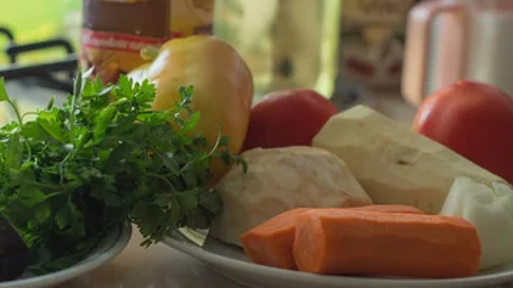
Does the carrot at 386,244 surpass 1cm in width? (yes/no) Yes
Can I get the width of the bell pepper at 208,86? Roughly is fine. I'd estimate 7cm.
Please report the distance between the lens and the carrot at 386,244. Roughly is fine. Close to 80cm.
Judging by the image, how wide do you think the sliced vegetable at 396,159 is? Roughly is fine. Around 5cm, I'd say.
What is the Euclidean distance between the sliced vegetable at 396,159 and the bell pepper at 208,86? Roughly is fine. I get 11cm.
Please, the length of the carrot at 386,244? Roughly is fine. Around 9cm, longest side.
